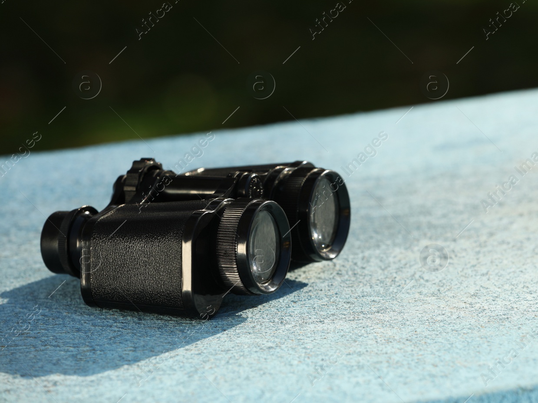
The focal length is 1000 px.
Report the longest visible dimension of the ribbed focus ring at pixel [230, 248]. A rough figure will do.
It's 4 centimetres long.
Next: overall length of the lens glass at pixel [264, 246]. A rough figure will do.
It comes to about 3 centimetres.
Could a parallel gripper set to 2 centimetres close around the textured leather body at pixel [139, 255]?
No
